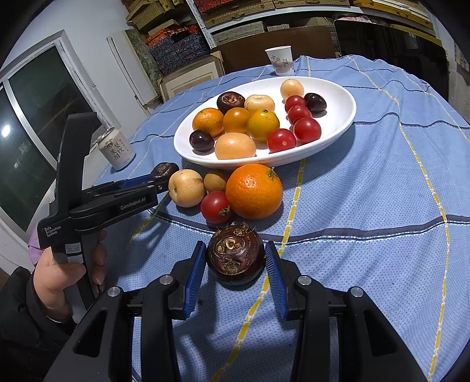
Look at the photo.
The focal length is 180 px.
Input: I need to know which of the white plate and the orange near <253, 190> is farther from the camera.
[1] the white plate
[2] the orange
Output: [1] the white plate
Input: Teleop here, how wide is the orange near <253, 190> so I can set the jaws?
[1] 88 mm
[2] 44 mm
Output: [2] 44 mm
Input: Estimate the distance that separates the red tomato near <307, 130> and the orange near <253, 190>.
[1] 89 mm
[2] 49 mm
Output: [1] 89 mm
